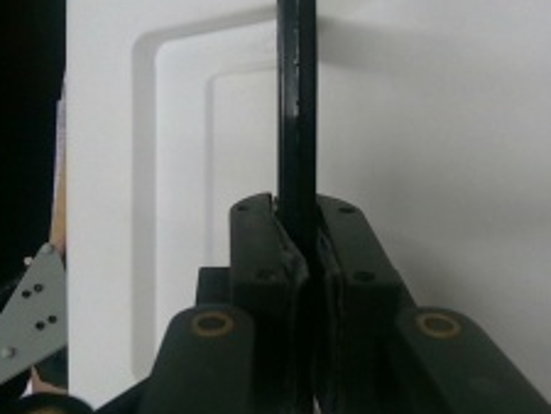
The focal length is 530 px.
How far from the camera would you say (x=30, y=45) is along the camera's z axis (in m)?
0.77

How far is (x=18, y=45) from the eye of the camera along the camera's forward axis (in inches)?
30.03

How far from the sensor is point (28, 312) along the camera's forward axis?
279 mm

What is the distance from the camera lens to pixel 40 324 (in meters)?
0.28

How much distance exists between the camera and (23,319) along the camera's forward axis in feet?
0.91
